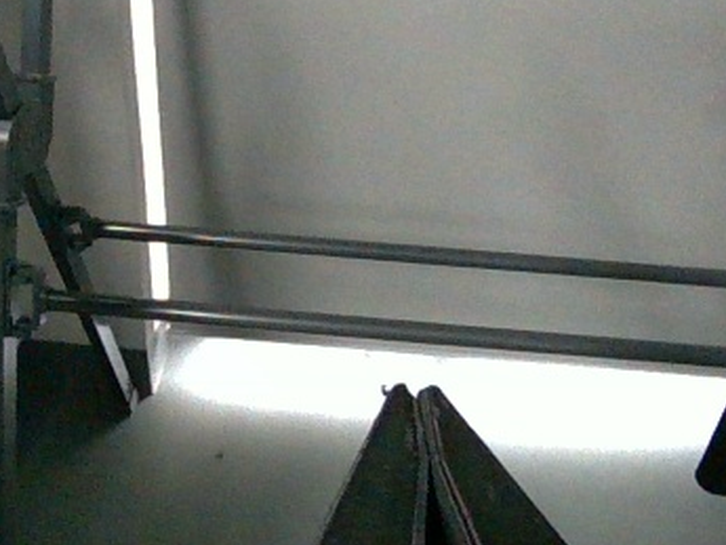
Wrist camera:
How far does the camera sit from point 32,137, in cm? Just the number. 97.1
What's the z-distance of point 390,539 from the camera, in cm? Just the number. 7.4
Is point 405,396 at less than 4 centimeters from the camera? Nope
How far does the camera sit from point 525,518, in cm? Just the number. 7.7
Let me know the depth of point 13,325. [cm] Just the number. 99.3
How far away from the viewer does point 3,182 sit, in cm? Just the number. 92.0
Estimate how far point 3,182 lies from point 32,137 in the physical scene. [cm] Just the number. 7.7
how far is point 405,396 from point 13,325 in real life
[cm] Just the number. 99.6
